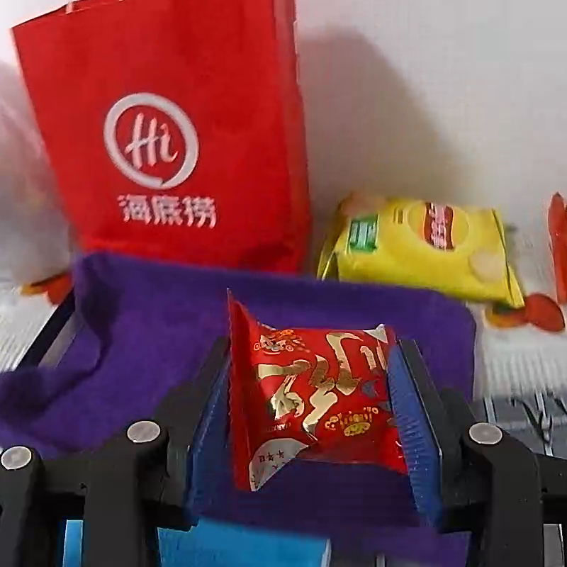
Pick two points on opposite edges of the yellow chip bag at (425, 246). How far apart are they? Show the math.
True span ≈ 16.9 cm
Opposite edges: (331, 231), (507, 259)
Span in the image = √((507 - 331)² + (259 - 231)²) = 178 px
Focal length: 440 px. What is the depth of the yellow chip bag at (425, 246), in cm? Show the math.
Distance = focal length · true span / span in the image = 440 · 16.9 / 178 = 41.8 cm
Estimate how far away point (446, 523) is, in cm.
6.4
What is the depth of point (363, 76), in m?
0.390
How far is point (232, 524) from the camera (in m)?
0.190
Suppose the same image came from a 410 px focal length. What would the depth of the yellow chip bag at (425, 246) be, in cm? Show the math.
Distance = focal length · true span / span in the image = 410 · 16.9 / 178 = 38.9 cm
